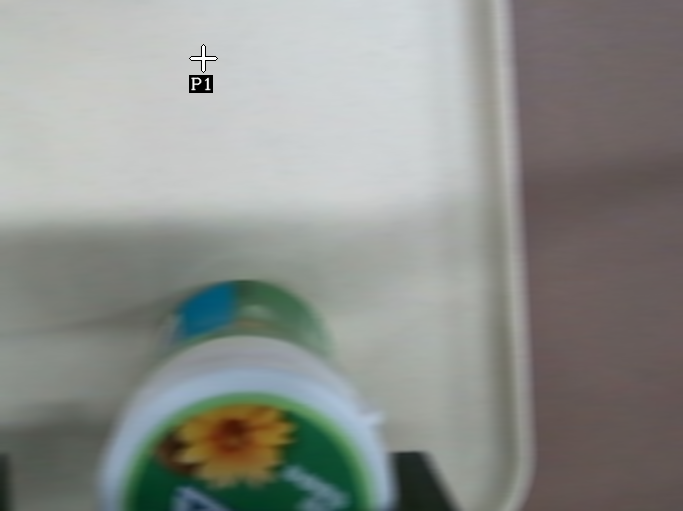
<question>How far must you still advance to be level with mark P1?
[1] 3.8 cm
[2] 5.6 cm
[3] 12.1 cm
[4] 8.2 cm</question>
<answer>[2] 5.6 cm</answer>
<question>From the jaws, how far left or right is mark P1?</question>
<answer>0.3 cm to the left.</answer>
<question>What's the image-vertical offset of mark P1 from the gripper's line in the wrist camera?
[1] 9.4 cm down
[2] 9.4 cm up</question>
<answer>[2] 9.4 cm up</answer>
